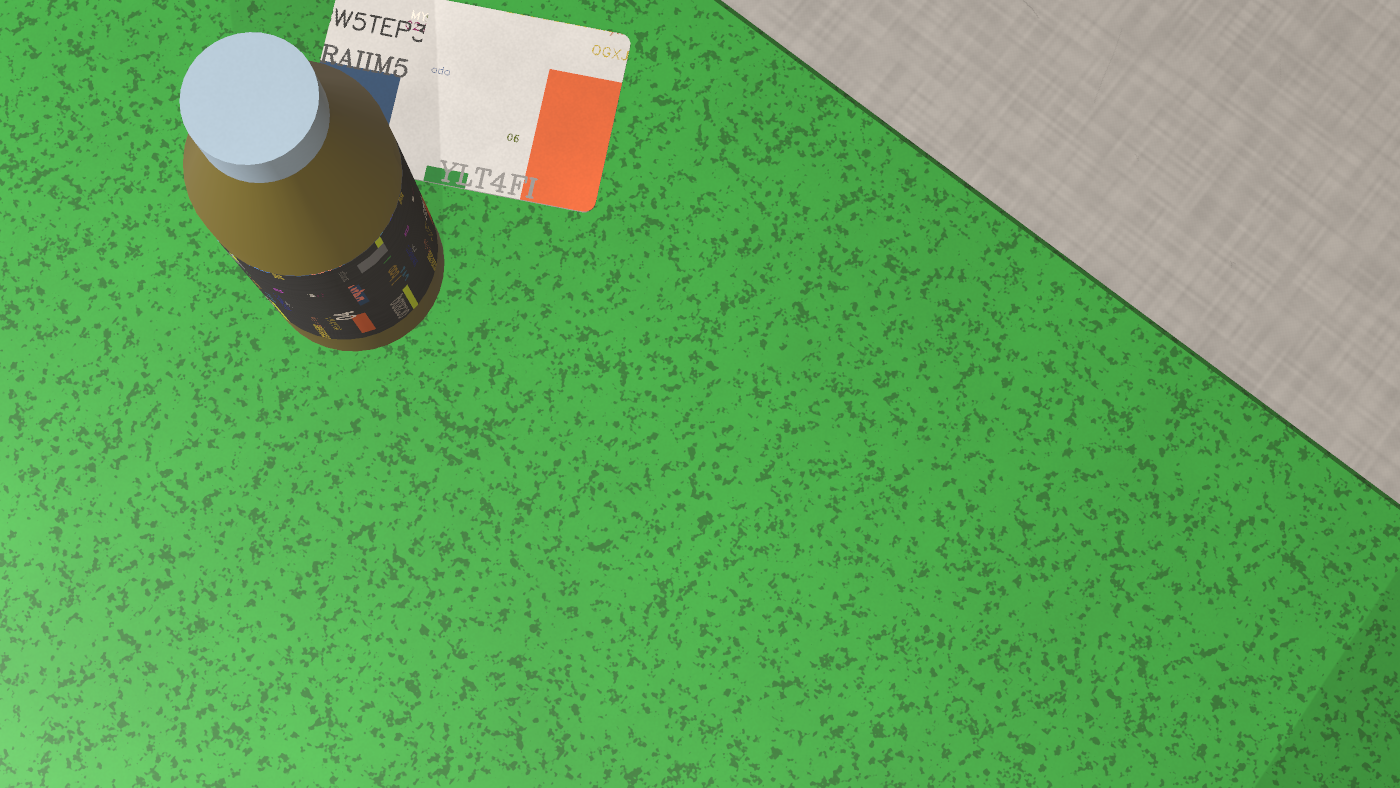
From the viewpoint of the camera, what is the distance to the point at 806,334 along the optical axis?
57.7 cm

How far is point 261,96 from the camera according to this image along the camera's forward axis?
446mm

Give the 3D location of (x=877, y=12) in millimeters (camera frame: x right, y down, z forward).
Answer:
(111, -239, 1299)

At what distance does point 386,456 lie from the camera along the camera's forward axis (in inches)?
22.48

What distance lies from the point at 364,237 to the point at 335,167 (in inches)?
1.05

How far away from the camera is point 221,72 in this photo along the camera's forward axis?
1.466 ft

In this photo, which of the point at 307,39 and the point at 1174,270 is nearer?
the point at 307,39

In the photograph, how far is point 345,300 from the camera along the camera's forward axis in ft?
1.718

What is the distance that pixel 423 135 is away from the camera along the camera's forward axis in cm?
58.8

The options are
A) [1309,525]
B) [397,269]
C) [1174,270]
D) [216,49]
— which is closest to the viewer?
[216,49]

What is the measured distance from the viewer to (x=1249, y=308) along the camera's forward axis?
1.261 metres

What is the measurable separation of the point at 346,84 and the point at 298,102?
0.125 feet

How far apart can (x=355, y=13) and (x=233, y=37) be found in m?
0.151

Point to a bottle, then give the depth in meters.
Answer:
(308,192), 0.466 meters

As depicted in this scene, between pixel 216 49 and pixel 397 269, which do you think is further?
pixel 397 269

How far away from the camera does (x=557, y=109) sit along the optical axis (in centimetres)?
59.0

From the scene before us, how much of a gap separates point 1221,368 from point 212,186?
0.893 m

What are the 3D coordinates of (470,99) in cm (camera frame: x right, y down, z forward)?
(-6.5, -8.4, 59.0)
